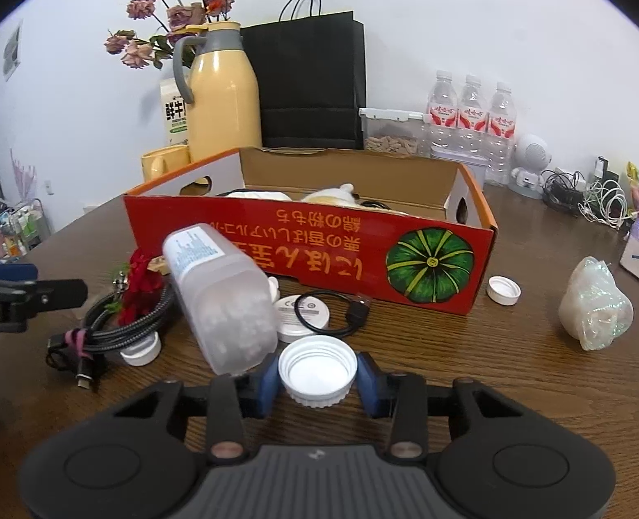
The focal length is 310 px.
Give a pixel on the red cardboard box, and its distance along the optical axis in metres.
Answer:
(309, 254), 0.218 metres

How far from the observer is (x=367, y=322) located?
0.202 meters

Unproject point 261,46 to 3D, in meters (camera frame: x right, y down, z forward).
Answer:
(-0.117, -0.442, 0.509)

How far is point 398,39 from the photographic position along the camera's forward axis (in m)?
0.507

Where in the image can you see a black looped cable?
(338, 316)

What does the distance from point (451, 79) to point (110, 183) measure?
116.4 cm

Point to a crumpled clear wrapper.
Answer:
(596,308)

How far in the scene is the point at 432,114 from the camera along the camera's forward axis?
0.527 meters

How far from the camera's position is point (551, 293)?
0.736 ft

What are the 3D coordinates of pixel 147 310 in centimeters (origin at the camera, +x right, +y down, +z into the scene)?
(-11.8, 3.2, 18.3)

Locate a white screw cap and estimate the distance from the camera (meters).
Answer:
[316,371], 0.132 meters

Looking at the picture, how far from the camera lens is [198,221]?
236mm

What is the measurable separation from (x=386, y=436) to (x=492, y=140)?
0.589 metres

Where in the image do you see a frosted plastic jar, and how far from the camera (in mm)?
(221, 295), 140 mm

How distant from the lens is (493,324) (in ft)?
0.634

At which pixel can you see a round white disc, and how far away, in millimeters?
(303, 314), 192 millimeters

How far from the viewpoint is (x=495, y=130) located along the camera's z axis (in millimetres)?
490

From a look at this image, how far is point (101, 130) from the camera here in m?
0.851

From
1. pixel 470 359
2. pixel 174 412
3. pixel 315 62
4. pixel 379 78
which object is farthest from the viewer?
pixel 379 78

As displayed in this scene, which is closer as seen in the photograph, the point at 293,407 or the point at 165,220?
the point at 293,407

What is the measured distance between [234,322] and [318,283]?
94 mm

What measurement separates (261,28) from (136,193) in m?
0.467

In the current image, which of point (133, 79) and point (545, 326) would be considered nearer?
point (545, 326)
